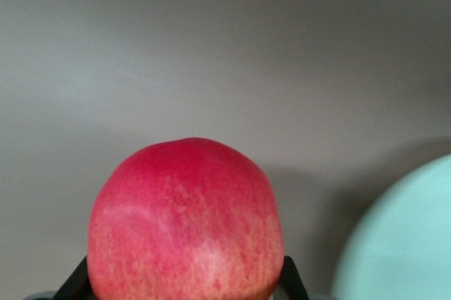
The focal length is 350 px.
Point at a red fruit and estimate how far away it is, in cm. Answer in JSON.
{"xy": [185, 246], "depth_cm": 10.7}
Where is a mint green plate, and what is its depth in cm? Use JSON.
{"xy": [419, 261], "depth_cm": 24.1}
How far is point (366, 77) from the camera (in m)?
0.25
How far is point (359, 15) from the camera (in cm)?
24.5
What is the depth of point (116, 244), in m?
0.11
